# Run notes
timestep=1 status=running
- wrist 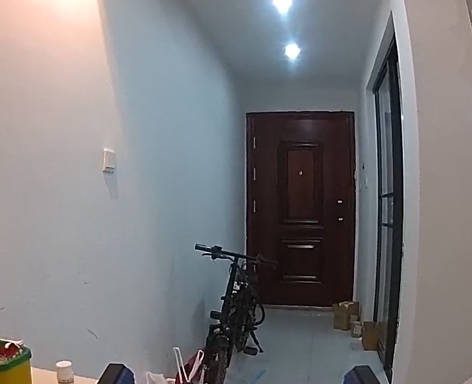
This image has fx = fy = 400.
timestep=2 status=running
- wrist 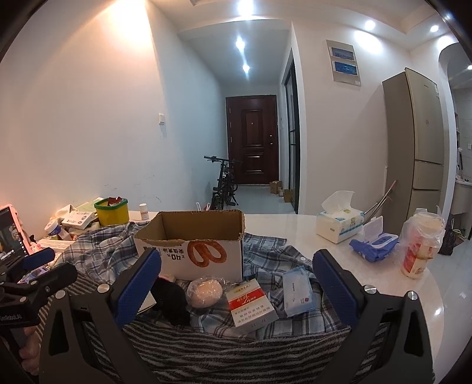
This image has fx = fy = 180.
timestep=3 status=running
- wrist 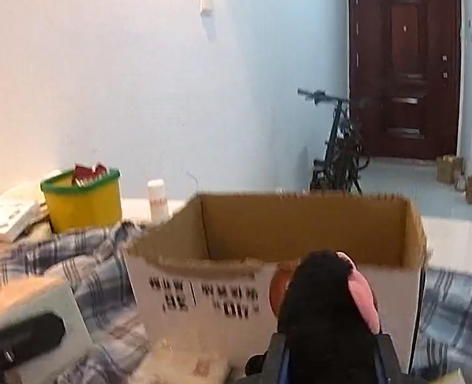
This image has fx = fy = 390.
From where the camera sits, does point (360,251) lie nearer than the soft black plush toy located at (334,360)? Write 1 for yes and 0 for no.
0
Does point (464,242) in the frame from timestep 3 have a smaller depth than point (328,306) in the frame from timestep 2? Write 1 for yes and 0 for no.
0
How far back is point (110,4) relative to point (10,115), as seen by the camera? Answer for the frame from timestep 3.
About 0.8ft
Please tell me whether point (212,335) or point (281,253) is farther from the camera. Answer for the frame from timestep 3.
Point (281,253)
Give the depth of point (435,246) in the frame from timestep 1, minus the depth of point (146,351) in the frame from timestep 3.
3.9ft
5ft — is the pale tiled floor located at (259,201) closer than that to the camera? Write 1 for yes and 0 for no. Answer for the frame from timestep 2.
0
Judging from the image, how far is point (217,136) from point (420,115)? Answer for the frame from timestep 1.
About 6.4ft
